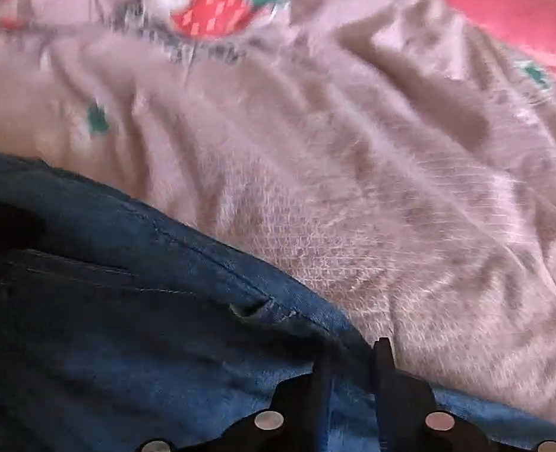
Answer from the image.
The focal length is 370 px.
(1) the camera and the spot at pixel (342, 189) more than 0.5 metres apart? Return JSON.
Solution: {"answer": false}
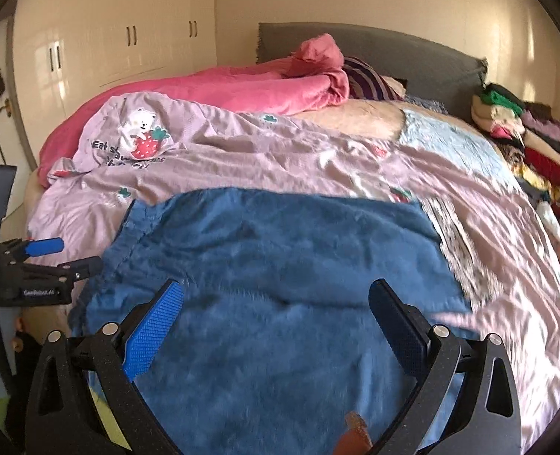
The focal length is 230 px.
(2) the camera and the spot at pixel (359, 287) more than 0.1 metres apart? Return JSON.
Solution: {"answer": true}
